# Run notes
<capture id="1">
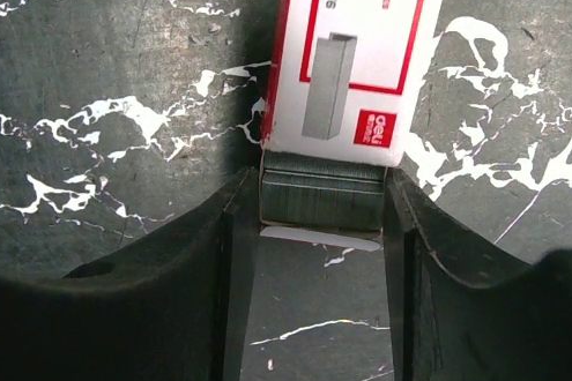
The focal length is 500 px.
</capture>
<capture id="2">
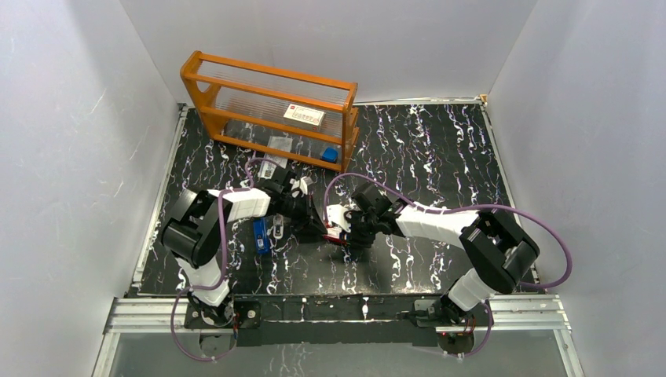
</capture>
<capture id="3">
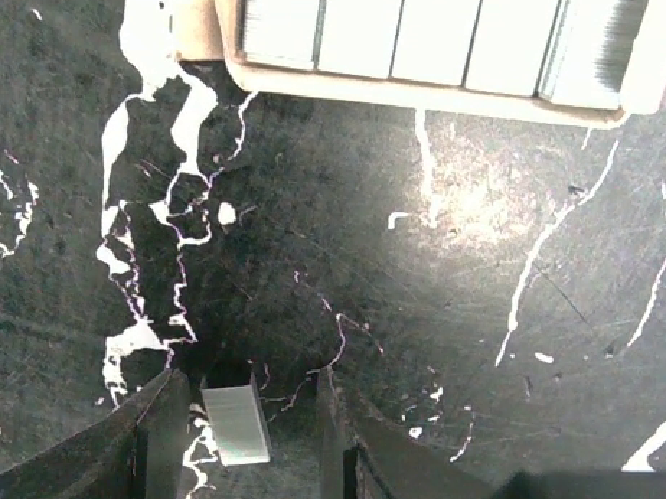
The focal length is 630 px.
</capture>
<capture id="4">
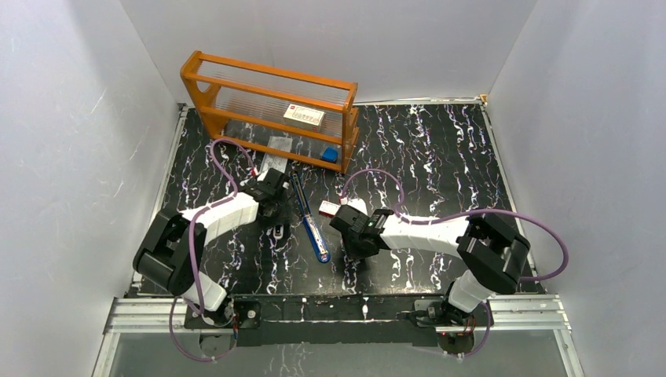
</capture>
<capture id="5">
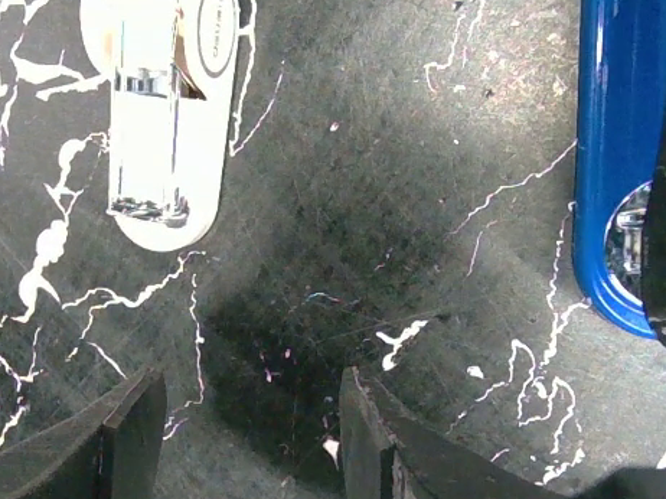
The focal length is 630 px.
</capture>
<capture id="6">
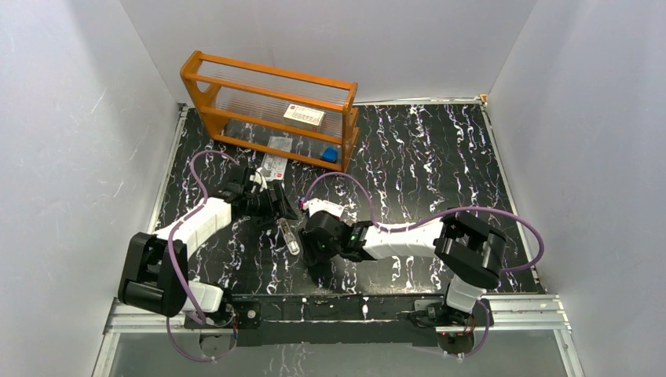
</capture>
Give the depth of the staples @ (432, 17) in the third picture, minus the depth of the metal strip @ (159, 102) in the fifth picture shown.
-35 mm.
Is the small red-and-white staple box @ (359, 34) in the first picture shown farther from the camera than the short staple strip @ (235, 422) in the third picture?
No.
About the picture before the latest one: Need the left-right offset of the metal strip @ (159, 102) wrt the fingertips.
Left: 19 mm.
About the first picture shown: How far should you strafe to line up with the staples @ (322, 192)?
Right: 1 mm.
